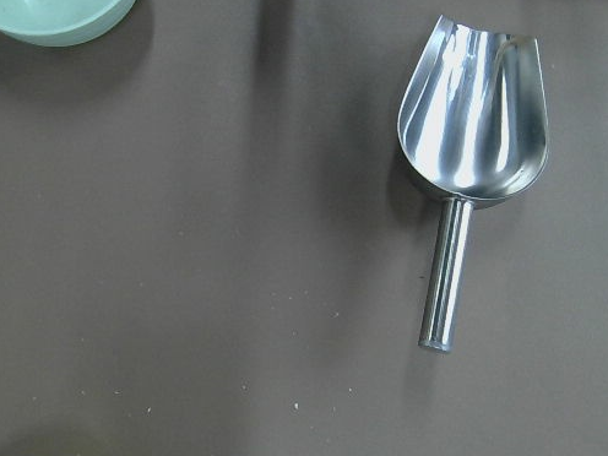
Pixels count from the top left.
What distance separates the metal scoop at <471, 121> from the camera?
About 389 mm
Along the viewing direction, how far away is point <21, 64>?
About 405 mm
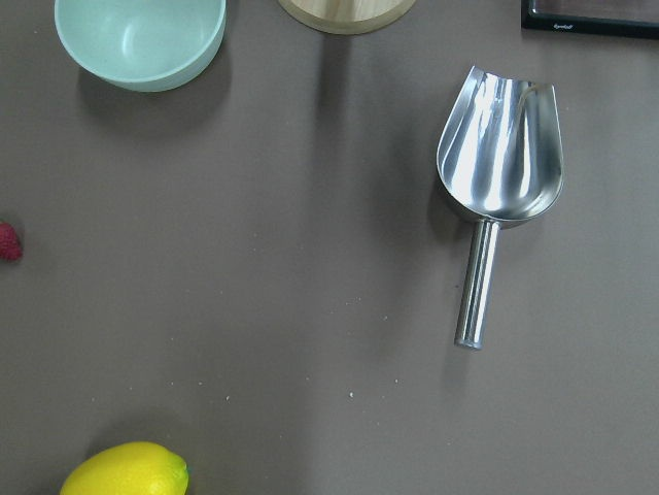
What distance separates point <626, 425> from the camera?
About 368 mm
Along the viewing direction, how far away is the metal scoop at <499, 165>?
About 379 mm
